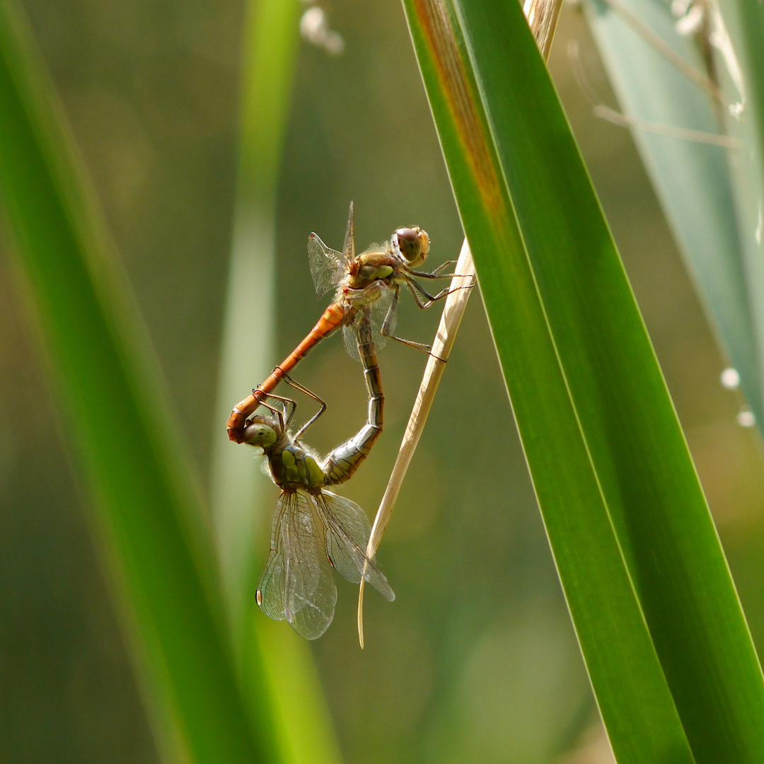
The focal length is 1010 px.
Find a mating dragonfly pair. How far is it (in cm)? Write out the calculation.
Position in the image: (295, 465)
Opposite edges: (288, 621), (350, 206)
Size in pixels = √((350 − 288)² + (621 − 206)²) = 420 px
Physical size ≈ 5.8 cm
Depth = focal length × physical size ÷ size in pixels = 1010 × 5.8 ÷ 420 = 13.9 cm
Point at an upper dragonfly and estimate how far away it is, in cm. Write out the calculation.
Position in the image: (354, 300)
Opposite edges: (228, 424), (425, 231)
Size in pixels = √((425 − 228)² + (424 − 231)²) = 276 px
Physical size ≈ 3.7 cm
Depth = focal length × physical size ÷ size in pixels = 1010 × 3.7 ÷ 276 = 13.5 cm
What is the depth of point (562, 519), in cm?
8.3
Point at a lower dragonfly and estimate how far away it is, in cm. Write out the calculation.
Position in the image: (316, 515)
Opposite edges: (305, 637), (362, 325)
Size in pixels = √((362 − 305)² + (637 − 325)²) = 317 px
Physical size ≈ 4.4 cm
Depth = focal length × physical size ÷ size in pixels = 1010 × 4.4 ÷ 317 = 14.0 cm
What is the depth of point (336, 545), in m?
0.140
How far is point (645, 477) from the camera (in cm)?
8.5
